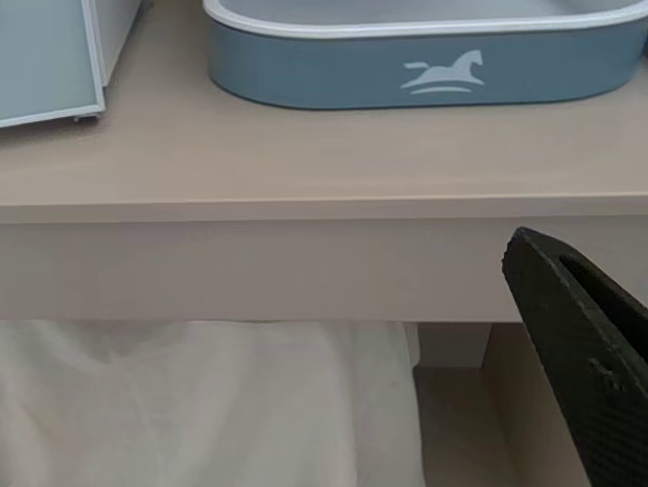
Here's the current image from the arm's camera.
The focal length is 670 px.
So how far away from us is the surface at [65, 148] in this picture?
From where the picture was taken, the surface at [65, 148] is about 45.9 cm away.
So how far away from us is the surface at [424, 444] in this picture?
From where the picture was taken, the surface at [424, 444] is about 87.8 cm away.
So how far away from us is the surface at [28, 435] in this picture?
From where the picture was taken, the surface at [28, 435] is about 65.5 cm away.
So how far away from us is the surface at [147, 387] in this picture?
From where the picture was taken, the surface at [147, 387] is about 62.9 cm away.
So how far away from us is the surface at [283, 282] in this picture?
From where the picture was taken, the surface at [283, 282] is about 45.7 cm away.
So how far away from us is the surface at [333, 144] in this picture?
From where the picture was taken, the surface at [333, 144] is about 47.6 cm away.
